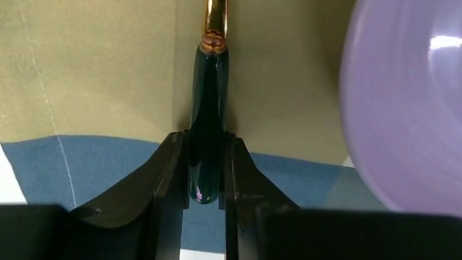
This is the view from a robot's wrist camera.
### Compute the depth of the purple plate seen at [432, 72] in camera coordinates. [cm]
11.6cm

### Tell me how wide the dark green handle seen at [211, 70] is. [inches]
0.5in

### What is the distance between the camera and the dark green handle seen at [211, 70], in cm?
11.9cm

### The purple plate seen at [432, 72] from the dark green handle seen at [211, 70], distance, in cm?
7.0cm

